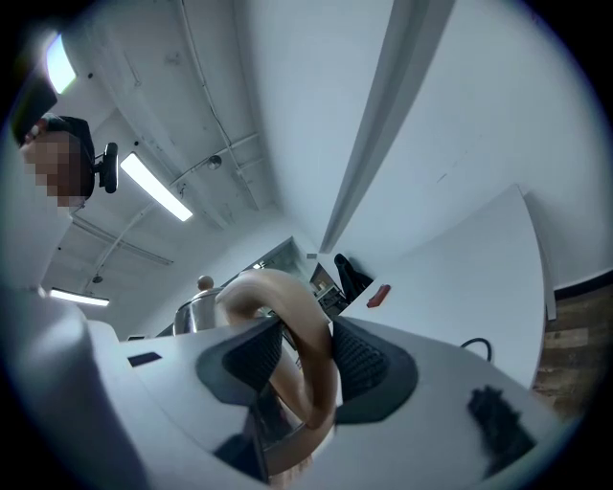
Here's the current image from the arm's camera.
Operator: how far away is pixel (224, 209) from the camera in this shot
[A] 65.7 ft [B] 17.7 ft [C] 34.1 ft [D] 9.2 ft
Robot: [D] 9.2 ft
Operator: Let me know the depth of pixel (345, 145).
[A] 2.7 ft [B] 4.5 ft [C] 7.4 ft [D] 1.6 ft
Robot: [A] 2.7 ft
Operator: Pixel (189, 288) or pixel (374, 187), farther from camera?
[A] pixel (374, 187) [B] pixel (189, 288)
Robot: [B] pixel (189, 288)
